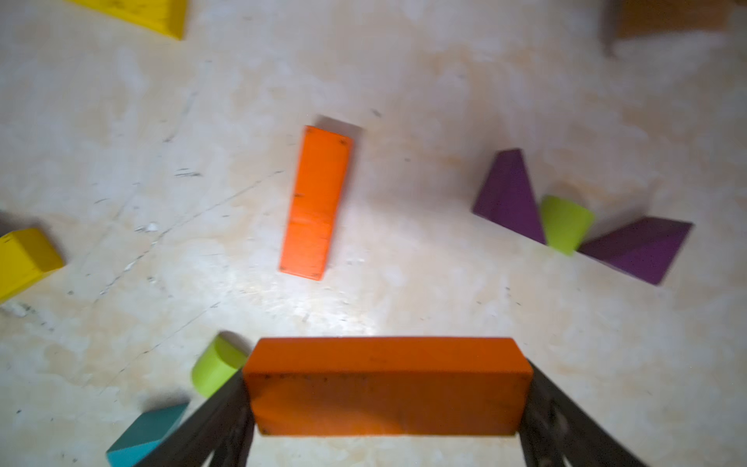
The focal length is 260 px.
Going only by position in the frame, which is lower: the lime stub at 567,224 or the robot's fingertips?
the robot's fingertips
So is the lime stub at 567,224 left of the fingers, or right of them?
right
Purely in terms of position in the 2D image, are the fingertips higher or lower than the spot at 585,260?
lower
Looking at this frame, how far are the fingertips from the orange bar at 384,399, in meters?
approximately 0.012m
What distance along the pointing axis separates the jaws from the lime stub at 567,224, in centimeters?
approximately 9.6cm
